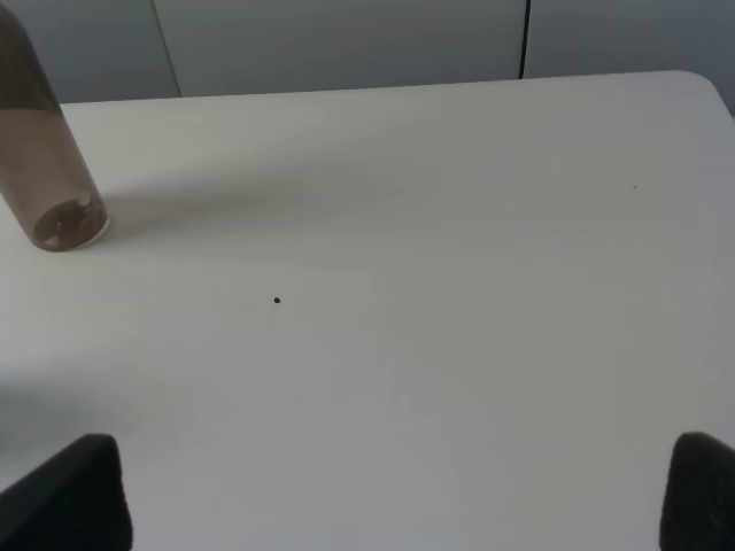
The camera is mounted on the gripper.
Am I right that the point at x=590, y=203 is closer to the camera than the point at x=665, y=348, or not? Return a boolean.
False
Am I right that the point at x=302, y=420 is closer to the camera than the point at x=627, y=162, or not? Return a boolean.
True
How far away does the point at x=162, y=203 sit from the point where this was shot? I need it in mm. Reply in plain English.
It's 537 millimeters away.
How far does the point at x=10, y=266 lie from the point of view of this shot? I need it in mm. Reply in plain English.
Somewhere near 499 millimeters.
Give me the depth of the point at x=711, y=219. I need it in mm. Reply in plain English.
Approximately 490 millimeters.
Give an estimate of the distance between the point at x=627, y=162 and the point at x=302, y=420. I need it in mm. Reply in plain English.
323 millimeters
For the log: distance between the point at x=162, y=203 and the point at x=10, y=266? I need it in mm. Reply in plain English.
They're about 113 millimeters apart.
